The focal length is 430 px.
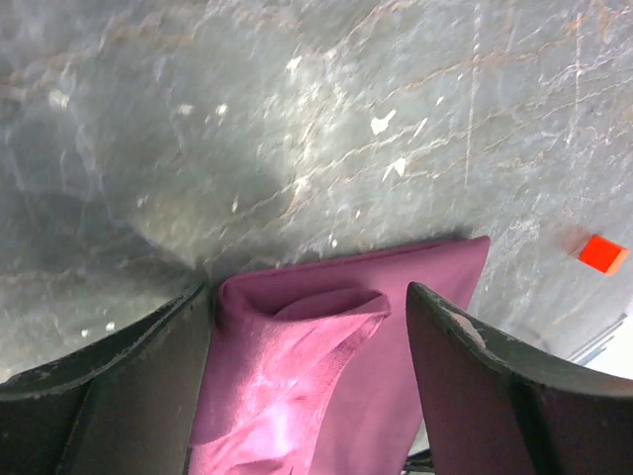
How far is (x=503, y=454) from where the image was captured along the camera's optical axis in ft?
0.242

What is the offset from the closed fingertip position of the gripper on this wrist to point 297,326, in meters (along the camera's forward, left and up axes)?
(0.001, 0.003, -0.012)

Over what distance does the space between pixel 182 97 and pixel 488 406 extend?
103 millimetres

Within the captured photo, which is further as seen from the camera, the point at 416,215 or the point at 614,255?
the point at 614,255

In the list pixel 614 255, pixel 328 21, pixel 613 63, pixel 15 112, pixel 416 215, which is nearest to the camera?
pixel 15 112

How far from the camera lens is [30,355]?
0.411ft

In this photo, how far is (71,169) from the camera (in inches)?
4.20

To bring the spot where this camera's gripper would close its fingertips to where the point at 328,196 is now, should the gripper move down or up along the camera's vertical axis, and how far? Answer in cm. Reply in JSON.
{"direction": "up", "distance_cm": 3.5}

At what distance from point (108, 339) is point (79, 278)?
38 millimetres

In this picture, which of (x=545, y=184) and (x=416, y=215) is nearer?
(x=416, y=215)

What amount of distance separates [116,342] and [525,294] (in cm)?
33.9

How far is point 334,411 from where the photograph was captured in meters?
0.241

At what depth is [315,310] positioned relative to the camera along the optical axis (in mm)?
170

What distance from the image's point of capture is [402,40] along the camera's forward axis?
0.482 feet

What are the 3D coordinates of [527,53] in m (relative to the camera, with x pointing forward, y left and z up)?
(0.192, -0.095, 0.083)

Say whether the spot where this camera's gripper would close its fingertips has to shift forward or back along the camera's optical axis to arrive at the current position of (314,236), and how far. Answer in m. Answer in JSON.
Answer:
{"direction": "forward", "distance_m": 0.022}

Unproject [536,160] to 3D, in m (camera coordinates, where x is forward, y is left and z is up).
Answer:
(0.247, -0.127, 0.044)

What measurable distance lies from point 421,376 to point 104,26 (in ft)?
0.405

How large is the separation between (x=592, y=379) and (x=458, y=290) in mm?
179

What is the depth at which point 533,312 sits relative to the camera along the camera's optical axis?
1.277 feet

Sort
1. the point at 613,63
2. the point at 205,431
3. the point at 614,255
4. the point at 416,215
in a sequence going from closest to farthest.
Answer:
the point at 205,431 < the point at 416,215 < the point at 613,63 < the point at 614,255

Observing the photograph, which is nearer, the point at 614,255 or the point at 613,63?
the point at 613,63

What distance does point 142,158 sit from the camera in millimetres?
116

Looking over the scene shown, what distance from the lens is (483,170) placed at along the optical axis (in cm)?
21.9

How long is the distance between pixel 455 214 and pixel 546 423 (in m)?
0.173

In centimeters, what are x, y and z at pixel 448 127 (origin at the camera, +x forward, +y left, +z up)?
(18.5, -5.7, 4.8)

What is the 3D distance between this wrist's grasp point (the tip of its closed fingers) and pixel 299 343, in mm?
22
